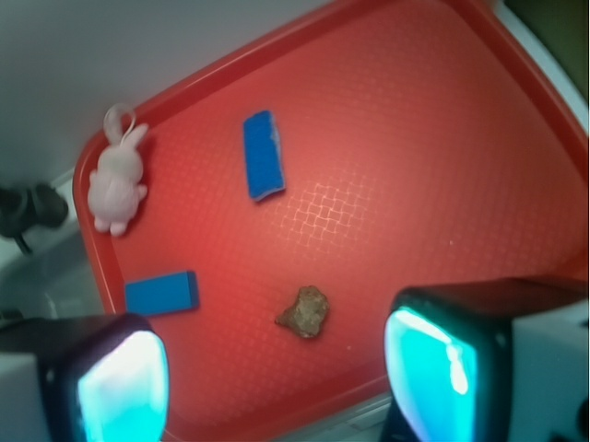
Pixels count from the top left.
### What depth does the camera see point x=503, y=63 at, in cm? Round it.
23 centimeters

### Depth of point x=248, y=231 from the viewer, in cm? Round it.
25 centimeters

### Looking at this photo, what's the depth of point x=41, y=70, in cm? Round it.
22 centimeters

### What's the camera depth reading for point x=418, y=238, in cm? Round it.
22 centimeters

